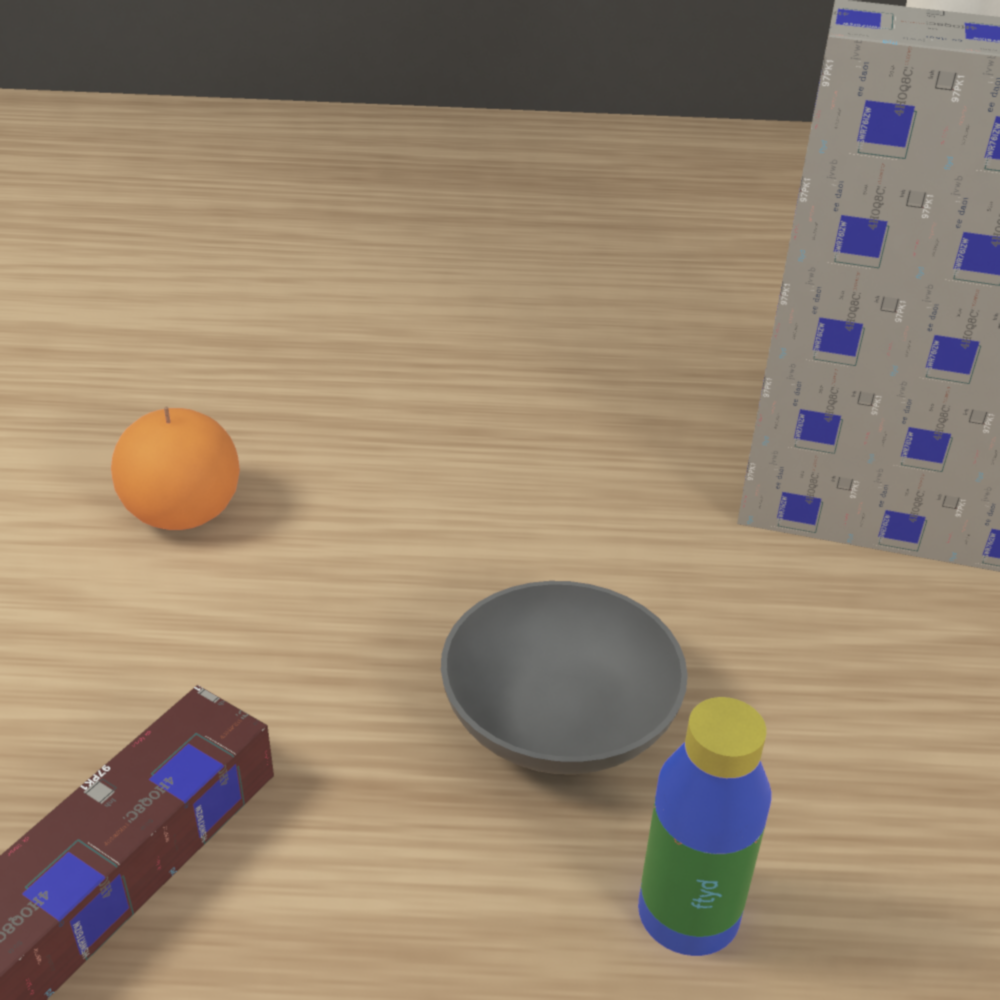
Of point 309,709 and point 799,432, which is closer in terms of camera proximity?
point 309,709

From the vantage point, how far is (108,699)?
2.197 feet

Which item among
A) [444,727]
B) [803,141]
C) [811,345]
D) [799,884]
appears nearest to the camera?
[799,884]

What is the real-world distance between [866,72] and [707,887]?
37.7 cm

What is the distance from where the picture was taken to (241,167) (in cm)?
115.5

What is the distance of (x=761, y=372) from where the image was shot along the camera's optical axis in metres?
0.923

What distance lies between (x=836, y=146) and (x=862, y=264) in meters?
0.065

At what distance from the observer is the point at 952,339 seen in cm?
68.1

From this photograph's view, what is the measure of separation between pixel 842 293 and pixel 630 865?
0.312 metres

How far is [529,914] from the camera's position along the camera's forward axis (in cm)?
57.9

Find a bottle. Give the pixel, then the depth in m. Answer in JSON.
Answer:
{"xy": [706, 830], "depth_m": 0.511}

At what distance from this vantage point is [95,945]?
1.824ft

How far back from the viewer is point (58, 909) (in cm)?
53.0

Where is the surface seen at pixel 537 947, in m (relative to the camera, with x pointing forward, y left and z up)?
(0.567, -0.016, -0.195)

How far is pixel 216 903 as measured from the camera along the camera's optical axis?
0.579m

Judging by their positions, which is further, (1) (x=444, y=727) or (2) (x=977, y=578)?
(2) (x=977, y=578)

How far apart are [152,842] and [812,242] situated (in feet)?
1.416

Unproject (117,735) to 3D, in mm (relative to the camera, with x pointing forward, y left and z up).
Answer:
(651, 191, -118)
